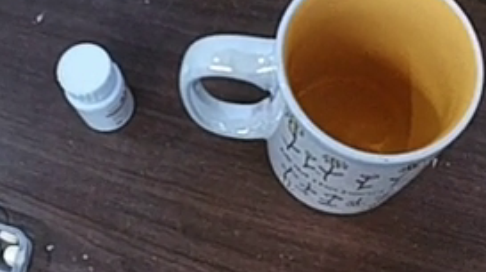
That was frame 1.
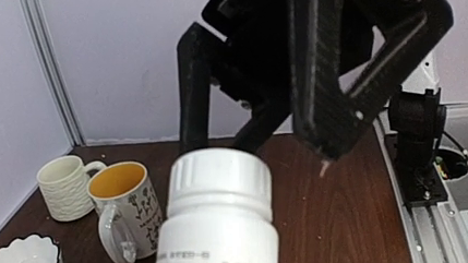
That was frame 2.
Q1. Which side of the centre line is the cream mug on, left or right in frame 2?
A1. left

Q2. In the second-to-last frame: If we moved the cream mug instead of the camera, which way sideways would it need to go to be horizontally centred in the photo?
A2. left

